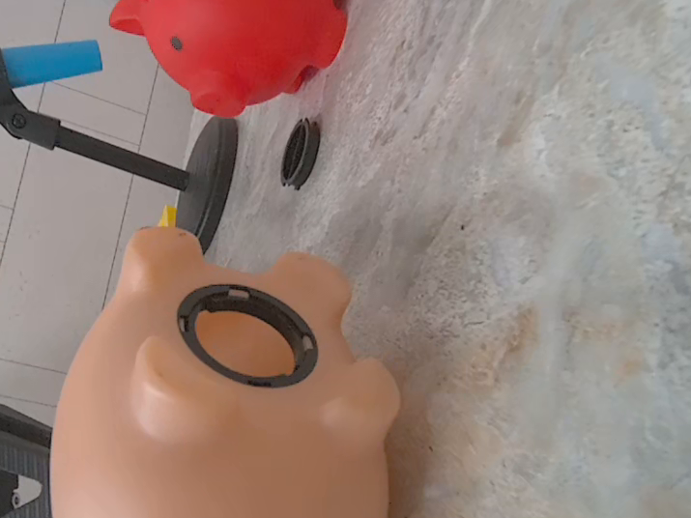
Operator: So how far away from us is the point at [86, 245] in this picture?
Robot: 765 millimetres
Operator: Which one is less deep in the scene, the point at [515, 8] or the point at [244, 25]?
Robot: the point at [515, 8]
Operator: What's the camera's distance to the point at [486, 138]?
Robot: 215 millimetres
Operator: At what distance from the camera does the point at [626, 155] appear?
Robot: 162 millimetres
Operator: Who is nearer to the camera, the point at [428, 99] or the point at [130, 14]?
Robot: the point at [428, 99]
